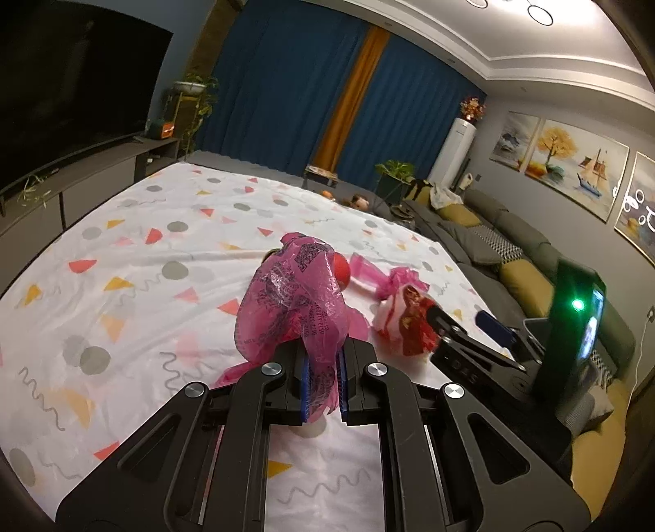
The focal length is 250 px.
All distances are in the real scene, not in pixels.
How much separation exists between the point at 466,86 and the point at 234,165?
349.6 centimetres

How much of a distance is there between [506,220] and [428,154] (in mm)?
1651

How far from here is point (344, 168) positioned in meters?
3.226

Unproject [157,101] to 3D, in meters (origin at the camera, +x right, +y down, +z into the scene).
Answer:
(-1.428, -1.360, 1.436)

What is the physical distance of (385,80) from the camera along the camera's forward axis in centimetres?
258.3

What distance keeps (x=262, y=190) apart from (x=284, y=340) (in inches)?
19.63

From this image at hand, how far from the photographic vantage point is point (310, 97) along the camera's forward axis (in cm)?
266.7

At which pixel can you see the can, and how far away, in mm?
(343, 274), 284 mm

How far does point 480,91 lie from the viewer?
2562mm

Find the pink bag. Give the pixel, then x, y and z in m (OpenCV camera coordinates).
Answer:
(295, 303), at (-0.011, 0.017, 0.095)

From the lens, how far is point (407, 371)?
9.81 inches

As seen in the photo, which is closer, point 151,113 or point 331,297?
point 331,297

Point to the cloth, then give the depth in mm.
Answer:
(123, 254), 225 mm

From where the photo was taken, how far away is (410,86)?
2.615m

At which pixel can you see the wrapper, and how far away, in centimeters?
(409, 323), 24.2 centimeters

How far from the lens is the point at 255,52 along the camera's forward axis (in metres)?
2.230

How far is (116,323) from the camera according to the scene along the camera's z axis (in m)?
0.160

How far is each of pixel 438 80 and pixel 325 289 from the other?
3859 millimetres

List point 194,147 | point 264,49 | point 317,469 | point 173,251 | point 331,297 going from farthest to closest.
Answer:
point 194,147 → point 264,49 → point 173,251 → point 317,469 → point 331,297

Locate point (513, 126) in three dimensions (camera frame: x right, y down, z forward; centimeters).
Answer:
(238.9, -169.8, 213.2)
